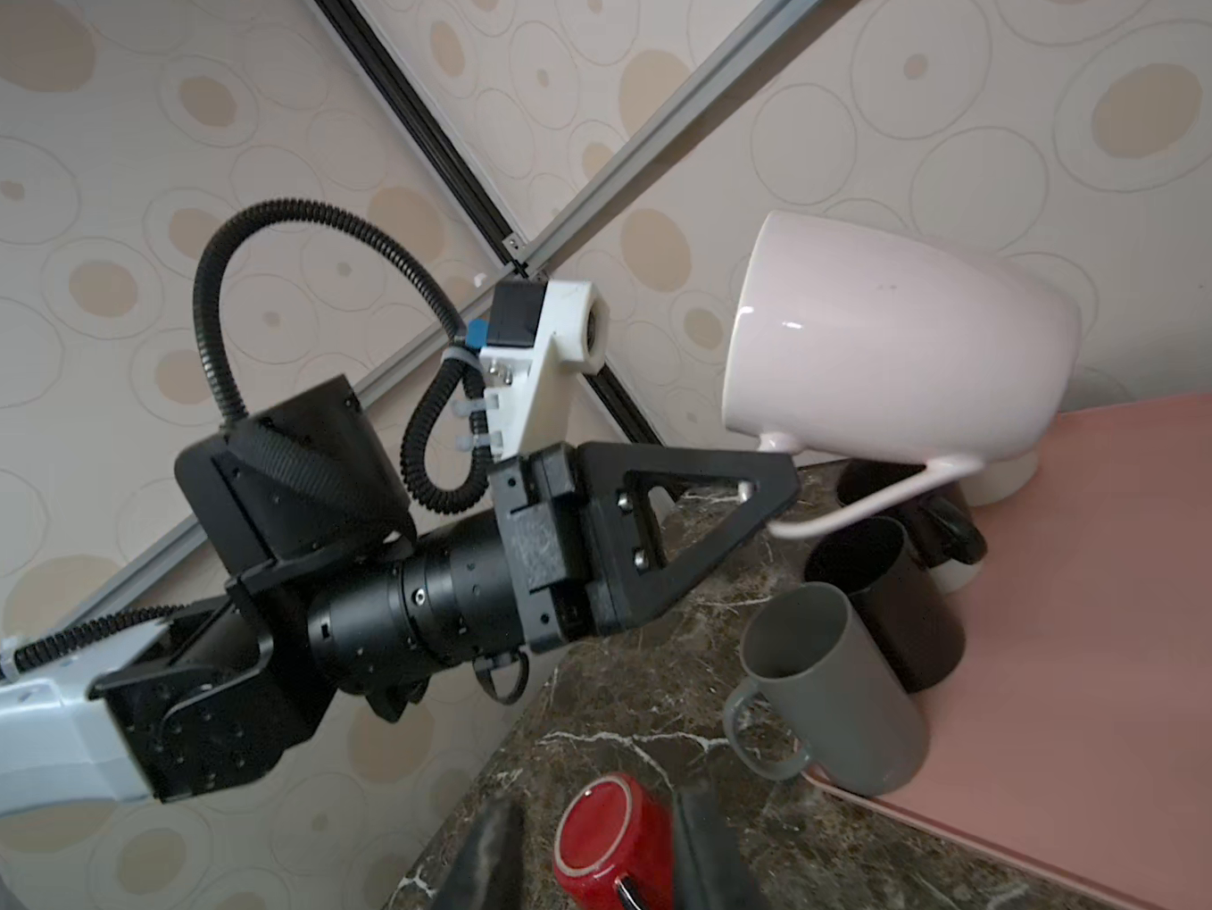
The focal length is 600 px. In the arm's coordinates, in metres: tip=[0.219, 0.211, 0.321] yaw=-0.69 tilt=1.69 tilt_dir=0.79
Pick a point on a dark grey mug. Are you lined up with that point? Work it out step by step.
Dark grey mug: at (834, 691)
Going straight down, the gripper lands: below the picture
Gap right in the picture ≈ 0.029 m
Gap up in the picture ≈ 0.233 m
Picture right, in the arm's axes = (cos(yaw), sin(yaw)) = (cos(-0.69), sin(-0.69)) = (0.771, -0.637)
Picture up, in the arm's axes = (-sin(yaw), cos(yaw)) = (0.637, 0.771)
Move = gap right × picture right + gap up × picture up = 0.029 × (0.771, -0.637) + 0.233 × (0.637, 0.771) = (0.171, 0.161) m
Goal = tip + move = (0.219, 0.211) + (0.171, 0.161) = (0.390, 0.372) m
Length of the move = √(0.171² + 0.161²) = 0.235 m
Lined up (within 0.02 m)? 0.235 ≥ 0.02, so no
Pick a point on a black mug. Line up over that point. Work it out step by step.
Black mug: at (890, 599)
Going straight down, the gripper lands: below the picture
Gap right in the picture ≈ 0.091 m
Gap up in the picture ≈ 0.285 m
Picture right, in the arm's axes = (cos(yaw), sin(yaw)) = (cos(-0.69), sin(-0.69)) = (0.771, -0.637)
Picture up, in the arm's axes = (-sin(yaw), cos(yaw)) = (0.637, 0.771)
Move = gap right × picture right + gap up × picture up = 0.091 × (0.771, -0.637) + 0.285 × (0.637, 0.771) = (0.252, 0.162) m
Goal = tip + move = (0.219, 0.211) + (0.252, 0.162) = (0.471, 0.373) m
Length of the move = √(0.252² + 0.162²) = 0.300 m
Lined up to begin with (within 0.02 m)? 0.300 ≥ 0.02, so no
